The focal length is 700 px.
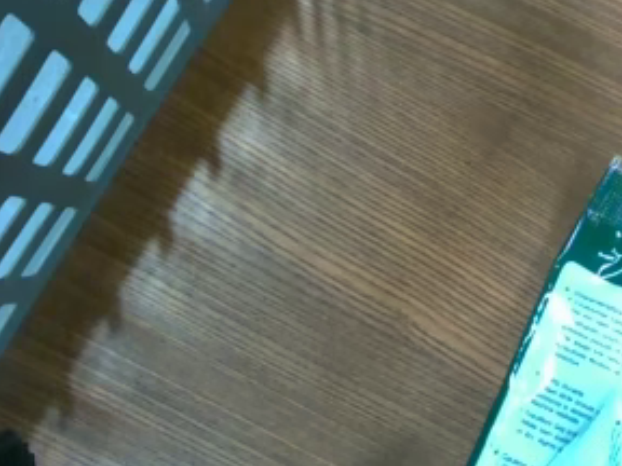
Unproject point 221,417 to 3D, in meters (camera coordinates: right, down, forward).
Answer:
(-0.034, 0.072, 0.282)

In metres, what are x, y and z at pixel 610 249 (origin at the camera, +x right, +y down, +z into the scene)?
(0.118, 0.006, 0.264)

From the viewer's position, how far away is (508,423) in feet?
0.85

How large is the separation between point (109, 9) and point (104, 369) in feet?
0.51

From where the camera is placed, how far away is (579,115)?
279mm

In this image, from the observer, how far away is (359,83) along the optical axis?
28.9 centimetres

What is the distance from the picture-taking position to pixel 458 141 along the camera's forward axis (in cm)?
28.3

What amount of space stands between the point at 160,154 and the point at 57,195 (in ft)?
0.25

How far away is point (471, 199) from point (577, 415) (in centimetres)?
9.3

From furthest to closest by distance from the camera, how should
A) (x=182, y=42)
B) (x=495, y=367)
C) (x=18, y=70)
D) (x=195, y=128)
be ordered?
(x=195, y=128) → (x=495, y=367) → (x=182, y=42) → (x=18, y=70)

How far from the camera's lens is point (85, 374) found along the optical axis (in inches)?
11.35

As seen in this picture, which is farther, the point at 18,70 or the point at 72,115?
the point at 72,115

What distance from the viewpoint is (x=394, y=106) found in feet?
0.94

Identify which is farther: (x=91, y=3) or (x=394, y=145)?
(x=394, y=145)

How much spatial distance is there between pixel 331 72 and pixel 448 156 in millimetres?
60

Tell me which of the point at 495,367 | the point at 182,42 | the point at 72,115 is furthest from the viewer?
the point at 495,367

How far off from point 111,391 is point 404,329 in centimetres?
11.7

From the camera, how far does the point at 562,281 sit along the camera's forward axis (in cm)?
26.5

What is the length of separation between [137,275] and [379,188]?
102 millimetres

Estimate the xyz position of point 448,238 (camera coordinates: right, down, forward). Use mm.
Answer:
(56, 2, 279)

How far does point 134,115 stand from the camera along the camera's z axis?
0.25 metres

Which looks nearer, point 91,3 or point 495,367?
point 91,3

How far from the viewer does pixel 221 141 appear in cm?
29.2
